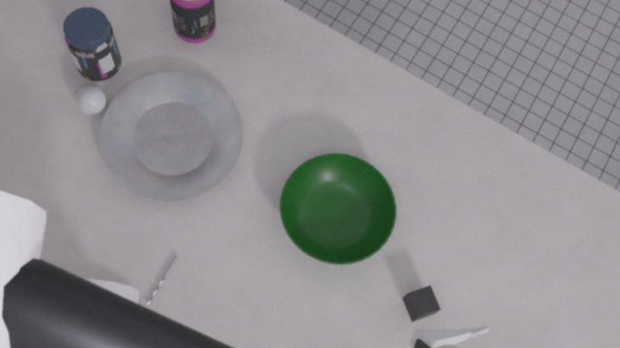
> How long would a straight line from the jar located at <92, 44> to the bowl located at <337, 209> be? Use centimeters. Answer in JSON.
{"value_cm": 39.6}
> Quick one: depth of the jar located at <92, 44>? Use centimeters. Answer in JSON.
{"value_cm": 97.2}
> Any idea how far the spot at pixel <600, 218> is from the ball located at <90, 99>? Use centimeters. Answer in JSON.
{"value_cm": 73.2}
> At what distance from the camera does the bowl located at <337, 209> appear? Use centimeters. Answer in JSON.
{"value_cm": 102.1}
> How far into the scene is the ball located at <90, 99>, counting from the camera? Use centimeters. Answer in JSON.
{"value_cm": 101.2}
